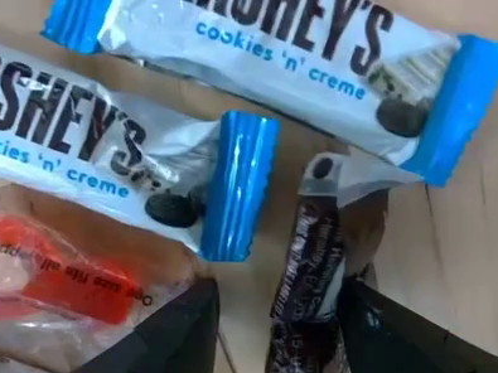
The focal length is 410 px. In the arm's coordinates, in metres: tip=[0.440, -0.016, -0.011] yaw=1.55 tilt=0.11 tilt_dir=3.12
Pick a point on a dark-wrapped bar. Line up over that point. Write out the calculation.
Dark-wrapped bar: at (305, 314)
Spot straight below the gripper: (283, 301)
Offset right in the image ≈ 0.004 m
Offset up in the image ≈ 0.004 m
Image right, in the arm's axes = (cos(yaw), sin(yaw)) = (cos(1.55), sin(1.55)) = (0.021, 1.000)
Image up, in the arm's axes = (-sin(yaw), cos(yaw)) = (-1.000, 0.021)
Move = offset right × image right + offset up × image up = 0.004 × (0.021, 1.000) + 0.004 × (-1.000, 0.021) = (-0.004, 0.004) m
Target = tip + move = (0.440, -0.016) + (-0.004, 0.004) = (0.436, -0.012) m
Distance to move = √((-0.004)² + 0.004²) = 0.006 m
Lined up already (within 0.02 m)? 0.006 < 0.02, so yes
